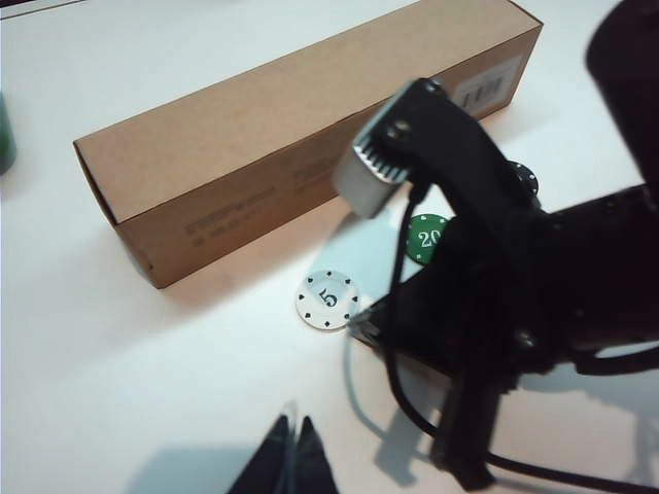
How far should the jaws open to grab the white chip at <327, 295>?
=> 1.5 in.
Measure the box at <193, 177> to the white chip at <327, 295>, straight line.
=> 4.0 in.
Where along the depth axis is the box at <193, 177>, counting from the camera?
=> 9.3 in.
